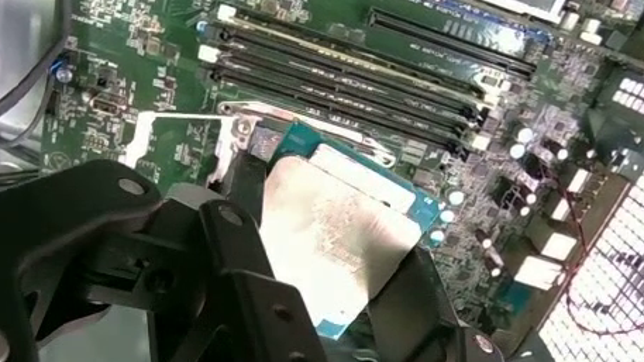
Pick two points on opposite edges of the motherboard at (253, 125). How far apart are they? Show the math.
Physical size ≈ 29.9 cm
Opposite edges: (45, 125), (582, 125)
Size in the image = 582 - 45 = 537 px
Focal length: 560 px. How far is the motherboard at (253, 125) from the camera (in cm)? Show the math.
Depth = focal length × physical size / size in the image = 560 × 29.9 / 537 = 31.2 cm
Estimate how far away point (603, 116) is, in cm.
29.9
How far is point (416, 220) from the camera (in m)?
0.158
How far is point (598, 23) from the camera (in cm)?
22.5
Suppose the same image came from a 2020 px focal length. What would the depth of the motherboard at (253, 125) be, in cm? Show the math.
Depth = focal length × physical size / size in the image = 2020 × 29.9 / 537 = 112.5 cm
